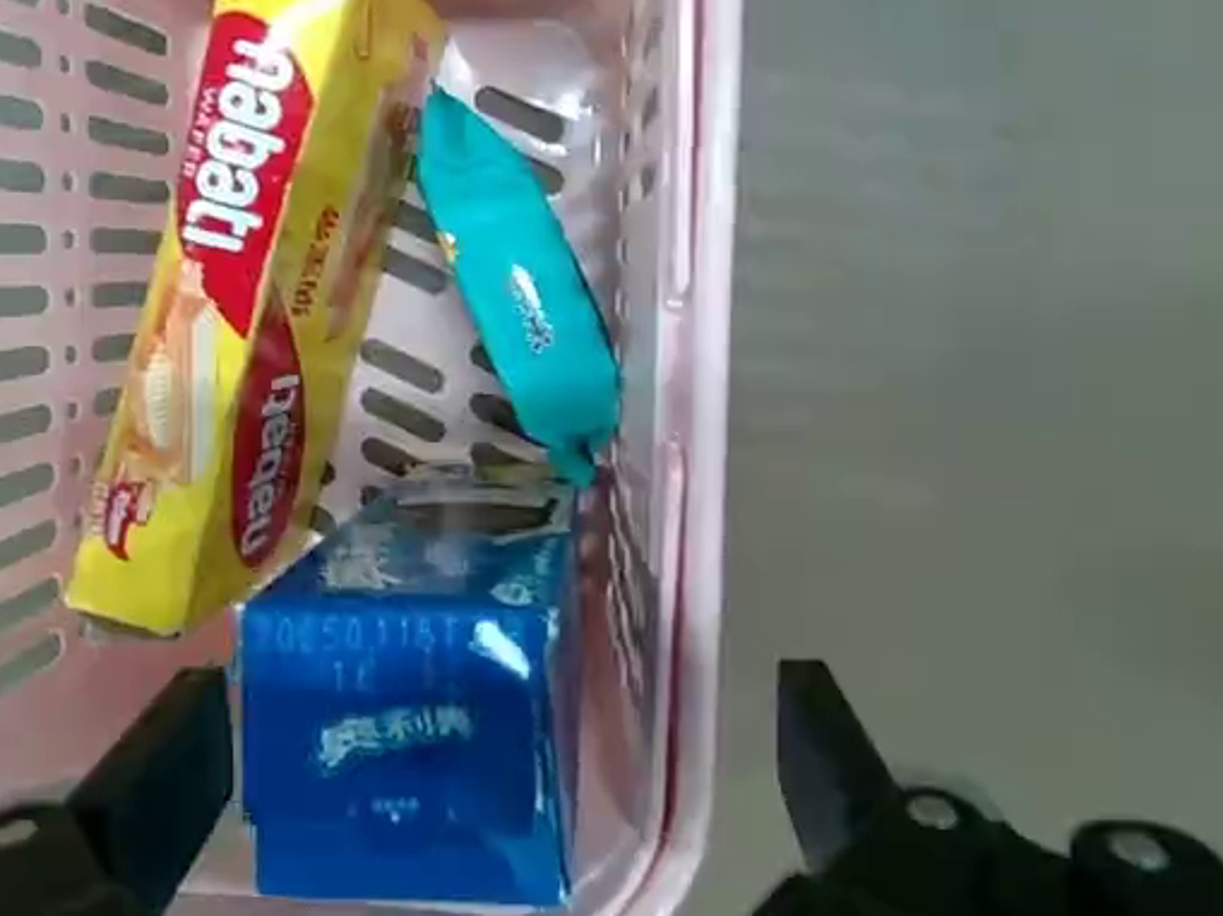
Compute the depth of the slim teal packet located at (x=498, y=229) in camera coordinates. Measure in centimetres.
approx. 29.0 cm
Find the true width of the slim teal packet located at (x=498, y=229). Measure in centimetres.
approx. 3.6 cm
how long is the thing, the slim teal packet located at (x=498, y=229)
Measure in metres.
approx. 0.124 m
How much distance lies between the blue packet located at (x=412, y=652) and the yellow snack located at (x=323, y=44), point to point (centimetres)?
approx. 15.7 cm
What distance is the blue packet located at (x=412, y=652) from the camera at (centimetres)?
approx. 16.9 cm
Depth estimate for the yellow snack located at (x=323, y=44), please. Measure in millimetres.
approx. 243 mm
